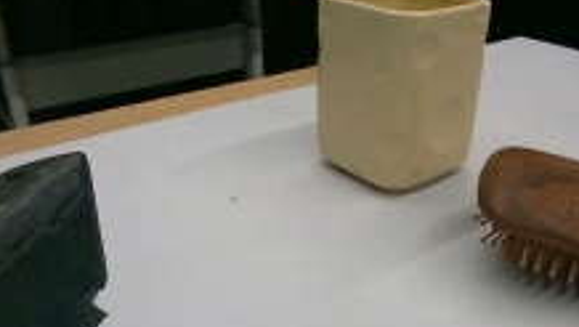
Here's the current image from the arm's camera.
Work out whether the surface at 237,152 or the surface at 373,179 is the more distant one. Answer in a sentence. I'd go with the surface at 237,152.
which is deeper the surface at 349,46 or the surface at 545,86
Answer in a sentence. The farther one is the surface at 545,86.
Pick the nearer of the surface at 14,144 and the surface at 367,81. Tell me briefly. Closer: the surface at 367,81
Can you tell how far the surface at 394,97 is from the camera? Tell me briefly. 319 mm or so.
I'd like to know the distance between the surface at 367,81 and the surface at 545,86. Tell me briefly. 295 mm
